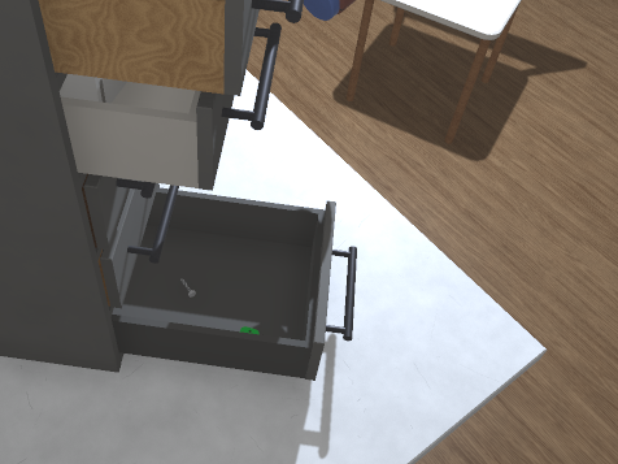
how much further is the surface at (496,55) than the surface at (210,211) from the cam
Don't use digits.
one hundred sixty-three centimetres
How far back is the surface at (8,294) relative to the surface at (213,0), as seen by the camera? Don't use digits.
twenty-seven centimetres
Quick one: the surface at (478,112) or the surface at (234,273), which is farther out from the camera?
the surface at (478,112)
How far away does the surface at (213,95) sit from the point where this was shot? Don't use digits.
fifty-one centimetres
Please give distance of the surface at (478,112) from the surface at (8,294). Don't use digits.
two hundred ten centimetres
